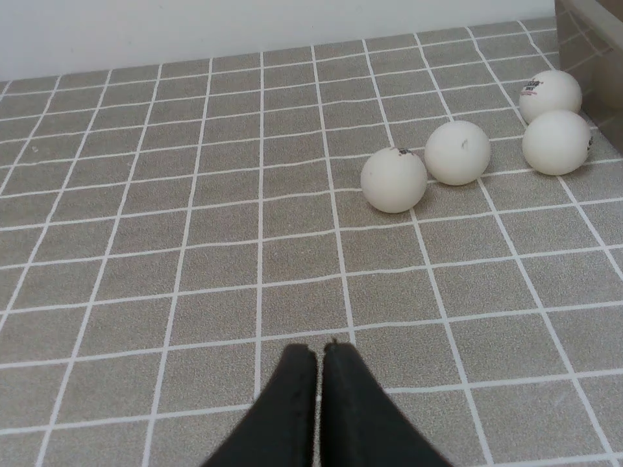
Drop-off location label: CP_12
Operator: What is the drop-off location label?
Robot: CP_12
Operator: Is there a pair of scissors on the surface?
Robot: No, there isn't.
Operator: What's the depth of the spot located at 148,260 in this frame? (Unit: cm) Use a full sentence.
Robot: Measured from the camera, the spot located at 148,260 is 34.7 centimeters away.
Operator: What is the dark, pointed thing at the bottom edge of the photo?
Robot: It looks like the gripper of the robot or hand-held tool.
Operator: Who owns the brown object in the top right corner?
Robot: The photo can't show who owns it.
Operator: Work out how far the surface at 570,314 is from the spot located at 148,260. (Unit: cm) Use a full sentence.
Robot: The actual distance between the surface at 570,314 and the spot located at 148,260 is close to 23.3 centimeters.
